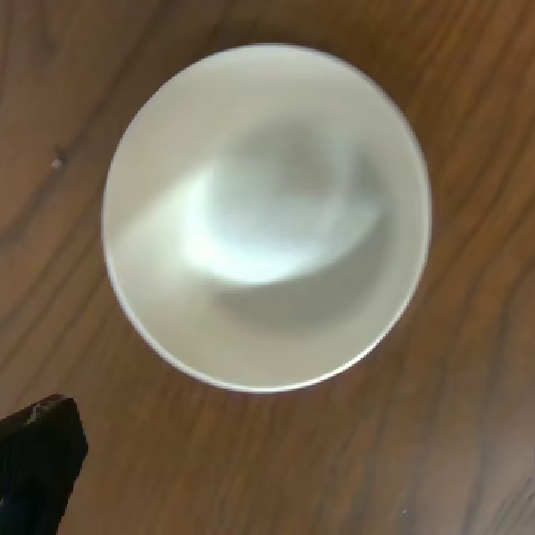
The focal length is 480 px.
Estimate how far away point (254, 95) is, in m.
0.192
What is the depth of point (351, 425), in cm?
20.7
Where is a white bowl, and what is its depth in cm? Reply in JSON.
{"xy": [259, 339], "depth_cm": 19.7}
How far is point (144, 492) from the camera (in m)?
0.233
